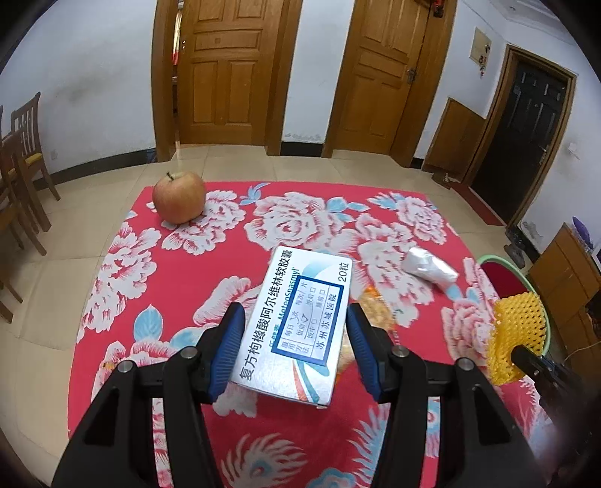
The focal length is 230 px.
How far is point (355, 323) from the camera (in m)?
0.104
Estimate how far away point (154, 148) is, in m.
1.394
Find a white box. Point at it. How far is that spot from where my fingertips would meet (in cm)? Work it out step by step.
Where the fingertips would meet: pixel (297, 308), depth ≈ 13.1 cm
White box: pixel (289, 353), depth ≈ 10.0 cm
Forward = object depth - fingertip depth = 10.0 - 13.1 = -3.1 cm
Right of the fingertips ≈ -0.4 cm
Down from the fingertips ≈ 1.4 cm
Distance = sqrt(forward^2 + right^2 + down^2) = sqrt((-3.1)^2 + (-0.4)^2 + 1.4^2) = 3.4 cm
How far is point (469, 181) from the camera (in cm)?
220.5
